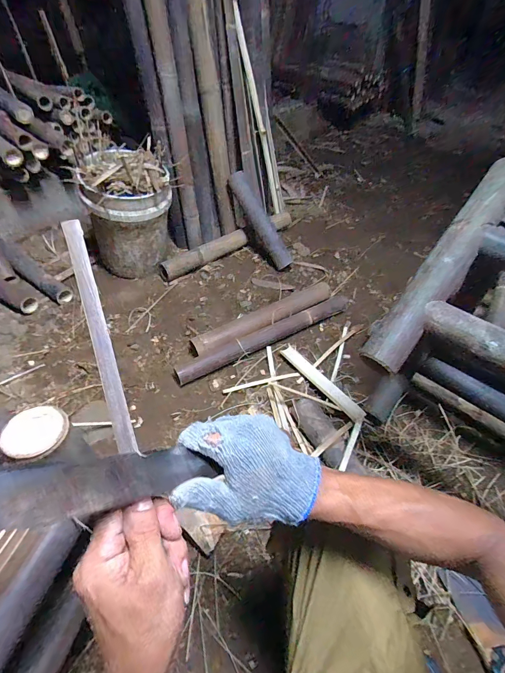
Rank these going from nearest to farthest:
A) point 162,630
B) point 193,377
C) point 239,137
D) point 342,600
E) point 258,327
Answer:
point 162,630 < point 342,600 < point 193,377 < point 258,327 < point 239,137

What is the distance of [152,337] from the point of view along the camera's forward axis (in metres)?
1.182

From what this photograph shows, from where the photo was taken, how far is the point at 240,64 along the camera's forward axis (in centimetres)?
133.0

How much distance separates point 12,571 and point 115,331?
0.841 metres

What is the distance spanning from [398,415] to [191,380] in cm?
63.4

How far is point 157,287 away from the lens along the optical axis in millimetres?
1352

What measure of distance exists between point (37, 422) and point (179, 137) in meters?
1.182

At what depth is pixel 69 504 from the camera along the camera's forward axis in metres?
0.208

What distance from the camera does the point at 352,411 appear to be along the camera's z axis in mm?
941

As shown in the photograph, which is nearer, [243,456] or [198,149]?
[243,456]

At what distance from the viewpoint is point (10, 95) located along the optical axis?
1444 mm

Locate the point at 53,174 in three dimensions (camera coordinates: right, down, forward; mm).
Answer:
(-839, -681, 1434)

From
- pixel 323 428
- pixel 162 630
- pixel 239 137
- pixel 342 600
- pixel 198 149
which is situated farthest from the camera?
pixel 239 137

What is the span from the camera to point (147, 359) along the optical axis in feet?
3.680

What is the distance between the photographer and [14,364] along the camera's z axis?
1056 millimetres

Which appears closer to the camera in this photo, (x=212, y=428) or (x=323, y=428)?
(x=212, y=428)

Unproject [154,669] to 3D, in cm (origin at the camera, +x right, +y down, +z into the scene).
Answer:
(-6.1, 20.9, 20.8)

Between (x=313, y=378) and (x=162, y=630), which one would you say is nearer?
(x=162, y=630)

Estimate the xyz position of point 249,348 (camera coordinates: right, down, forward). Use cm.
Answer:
(-1.0, 4.0, 110.2)

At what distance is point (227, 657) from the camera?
2.003 ft

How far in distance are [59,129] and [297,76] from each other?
1.739m

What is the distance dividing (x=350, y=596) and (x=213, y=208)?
1.413m

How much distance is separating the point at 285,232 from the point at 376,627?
5.051ft
